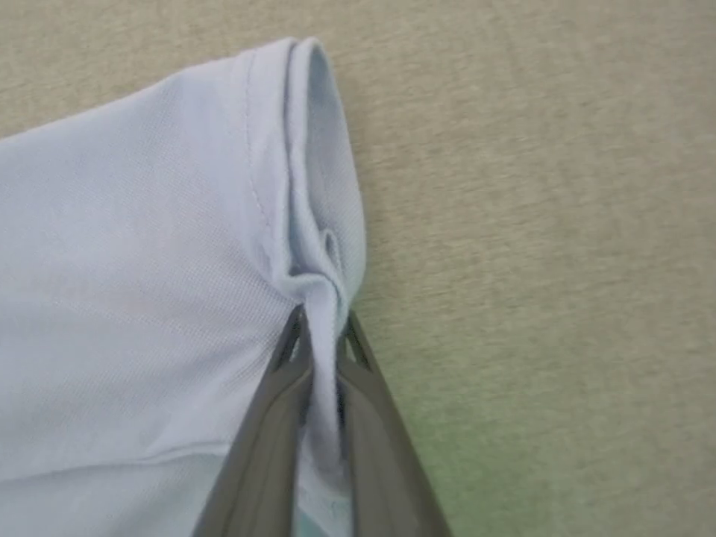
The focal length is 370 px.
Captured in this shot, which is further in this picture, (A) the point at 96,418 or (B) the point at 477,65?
(B) the point at 477,65

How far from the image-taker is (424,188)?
120 millimetres

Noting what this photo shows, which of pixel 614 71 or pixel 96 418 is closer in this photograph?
pixel 96 418

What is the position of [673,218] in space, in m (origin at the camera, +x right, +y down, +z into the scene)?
(0.097, -0.015, 0.120)

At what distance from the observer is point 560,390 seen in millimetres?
107

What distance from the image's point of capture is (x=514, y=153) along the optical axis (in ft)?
0.405

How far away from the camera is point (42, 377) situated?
10.1 cm

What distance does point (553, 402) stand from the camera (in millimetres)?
107

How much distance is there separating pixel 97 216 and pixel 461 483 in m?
0.139

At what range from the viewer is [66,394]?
101 mm

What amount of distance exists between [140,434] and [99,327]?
0.035 metres

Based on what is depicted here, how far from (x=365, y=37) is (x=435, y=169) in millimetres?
55

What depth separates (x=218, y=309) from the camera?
10.7cm

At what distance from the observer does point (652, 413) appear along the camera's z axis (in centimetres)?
10.7

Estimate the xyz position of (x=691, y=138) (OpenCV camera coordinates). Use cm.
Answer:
(10.8, -4.2, 12.8)

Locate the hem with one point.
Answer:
[325,224]

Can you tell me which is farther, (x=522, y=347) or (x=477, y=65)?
(x=477, y=65)

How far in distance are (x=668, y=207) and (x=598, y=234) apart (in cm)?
2.5
